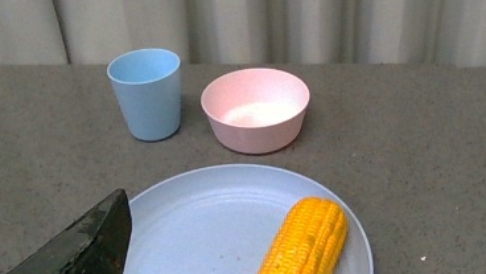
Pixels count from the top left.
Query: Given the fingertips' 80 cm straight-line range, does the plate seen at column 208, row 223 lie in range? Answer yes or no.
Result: Yes.
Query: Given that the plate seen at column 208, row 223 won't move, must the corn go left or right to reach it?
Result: Left.
